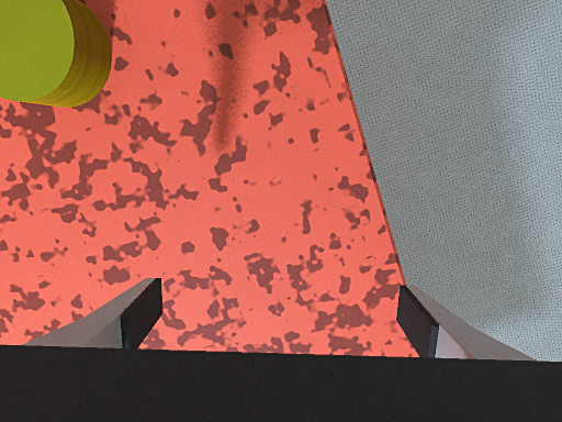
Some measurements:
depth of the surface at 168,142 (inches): 6.3
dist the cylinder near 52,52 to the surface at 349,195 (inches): 5.5
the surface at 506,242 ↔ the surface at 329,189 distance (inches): 47.4
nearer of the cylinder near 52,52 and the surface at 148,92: cylinder near 52,52
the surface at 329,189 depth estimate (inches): 6.5
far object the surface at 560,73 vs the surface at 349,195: surface at 560,73
